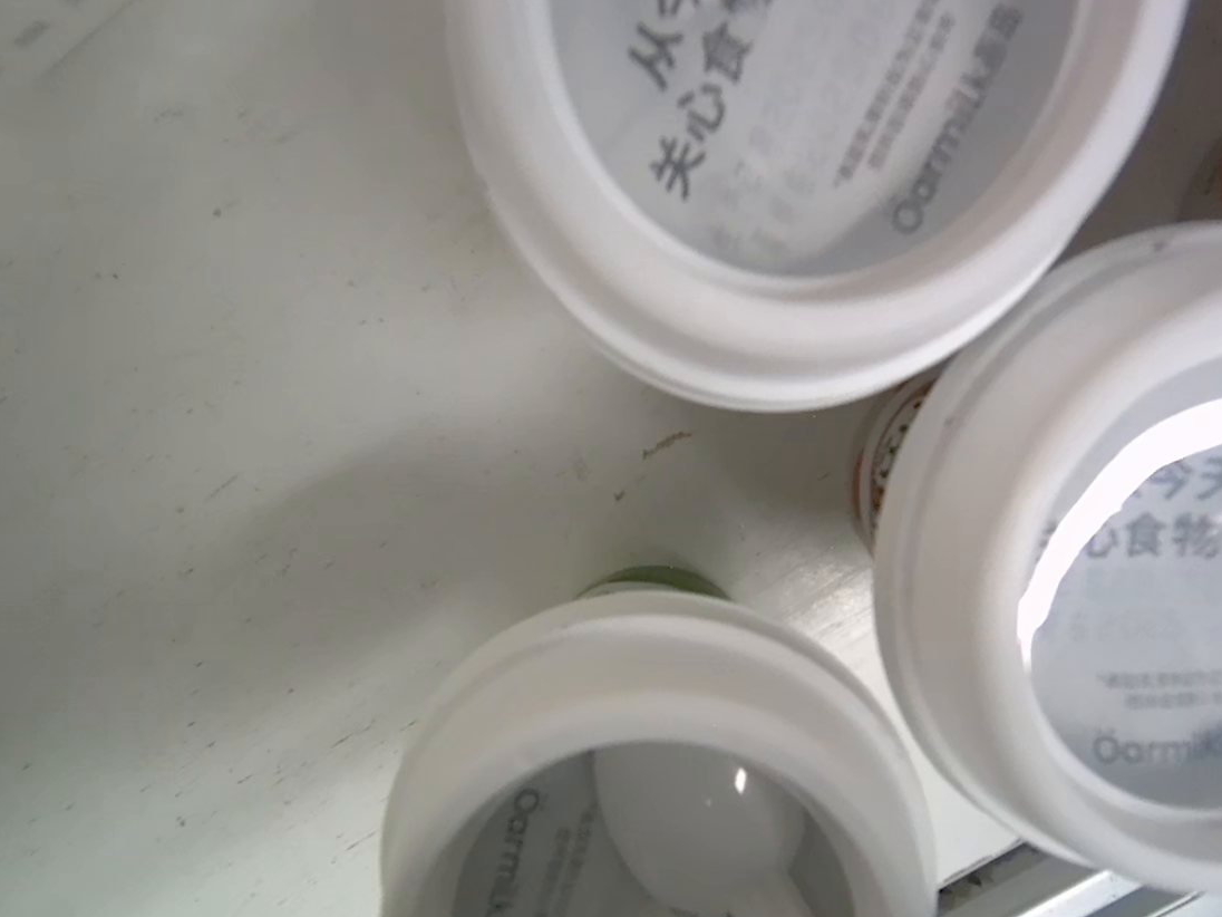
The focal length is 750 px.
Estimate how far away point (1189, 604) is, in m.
0.091
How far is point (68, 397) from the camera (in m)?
0.148
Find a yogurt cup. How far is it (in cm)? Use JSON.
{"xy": [804, 107], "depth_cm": 7.9}
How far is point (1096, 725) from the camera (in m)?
0.092
